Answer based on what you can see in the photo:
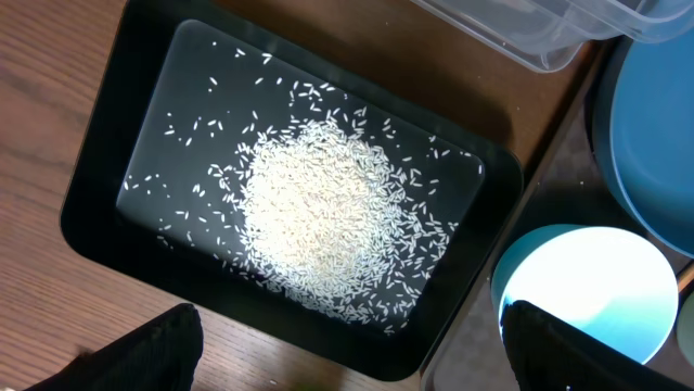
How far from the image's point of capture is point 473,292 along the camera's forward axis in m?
0.282

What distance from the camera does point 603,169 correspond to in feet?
0.779

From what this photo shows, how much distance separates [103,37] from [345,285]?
0.833 ft

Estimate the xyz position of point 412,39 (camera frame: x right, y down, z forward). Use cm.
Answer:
(4.4, -11.0, 24.7)

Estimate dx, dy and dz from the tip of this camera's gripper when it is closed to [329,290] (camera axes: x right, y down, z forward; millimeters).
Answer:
(-16, 42, 188)

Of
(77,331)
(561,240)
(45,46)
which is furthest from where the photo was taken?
(77,331)

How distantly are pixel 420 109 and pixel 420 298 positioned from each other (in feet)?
0.492

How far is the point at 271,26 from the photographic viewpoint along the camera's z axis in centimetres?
24.5

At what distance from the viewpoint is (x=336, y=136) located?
25.7 cm

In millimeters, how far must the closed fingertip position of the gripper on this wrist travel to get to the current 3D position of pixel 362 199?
173

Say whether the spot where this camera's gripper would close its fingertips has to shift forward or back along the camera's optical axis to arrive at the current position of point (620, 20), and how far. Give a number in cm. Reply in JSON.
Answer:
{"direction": "forward", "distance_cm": 5.3}

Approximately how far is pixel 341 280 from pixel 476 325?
0.119m

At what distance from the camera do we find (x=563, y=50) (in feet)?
0.785

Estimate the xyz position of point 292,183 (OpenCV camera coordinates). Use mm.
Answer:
(-43, -10, 262)

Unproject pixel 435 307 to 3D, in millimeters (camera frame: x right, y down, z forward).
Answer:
(67, 87, 274)

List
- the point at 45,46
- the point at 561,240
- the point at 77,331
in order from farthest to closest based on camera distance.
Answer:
the point at 77,331 → the point at 45,46 → the point at 561,240

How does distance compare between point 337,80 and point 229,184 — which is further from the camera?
point 229,184

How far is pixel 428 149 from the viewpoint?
0.852 feet

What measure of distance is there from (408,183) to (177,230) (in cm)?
18.2

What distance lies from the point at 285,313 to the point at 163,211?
12.3 cm

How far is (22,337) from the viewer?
29.8cm

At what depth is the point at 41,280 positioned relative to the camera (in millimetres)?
287

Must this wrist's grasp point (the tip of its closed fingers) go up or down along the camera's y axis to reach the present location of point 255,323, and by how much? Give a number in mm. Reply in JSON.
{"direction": "down", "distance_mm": 58}

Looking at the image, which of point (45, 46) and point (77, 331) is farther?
point (77, 331)

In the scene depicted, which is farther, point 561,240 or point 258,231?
point 258,231

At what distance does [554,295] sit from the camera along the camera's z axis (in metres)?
0.280

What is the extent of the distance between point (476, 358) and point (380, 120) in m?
0.214
